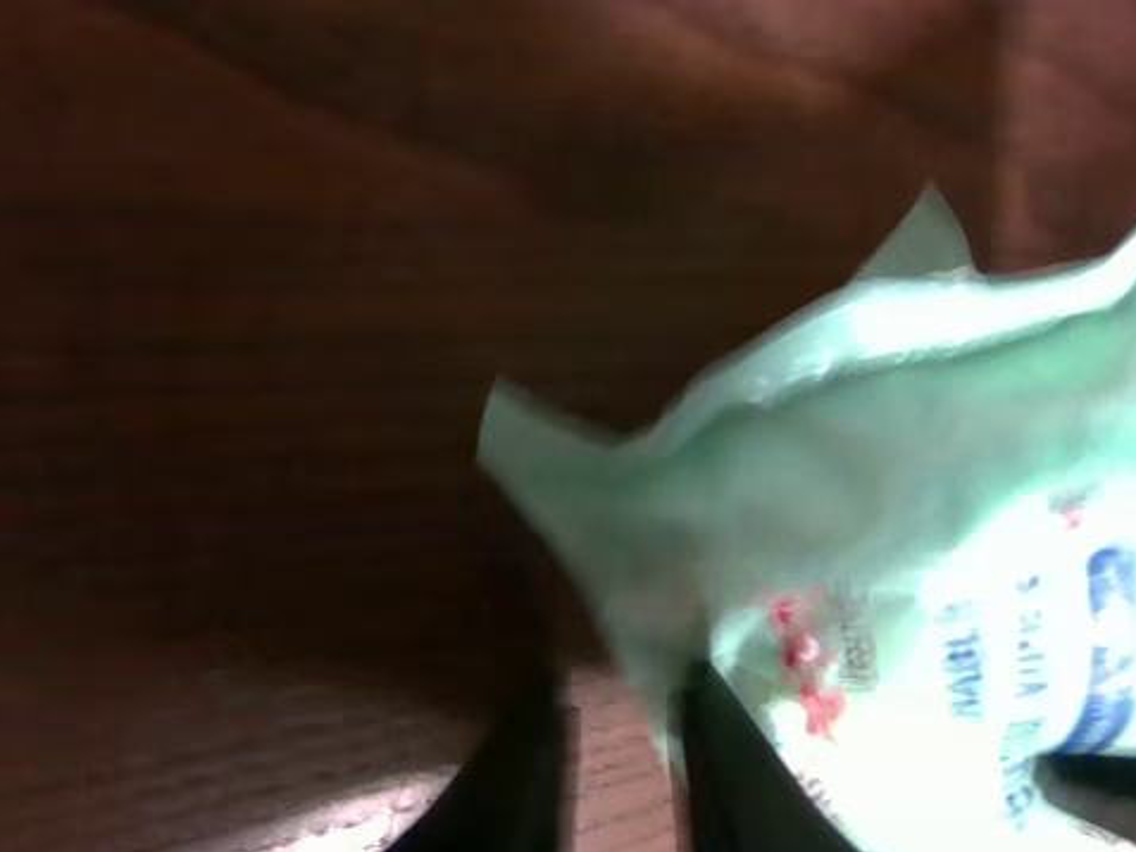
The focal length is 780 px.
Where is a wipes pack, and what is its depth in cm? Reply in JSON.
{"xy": [972, 515], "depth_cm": 9.9}
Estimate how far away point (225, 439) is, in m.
0.07
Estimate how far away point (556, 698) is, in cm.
9.6
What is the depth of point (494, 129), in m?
0.08
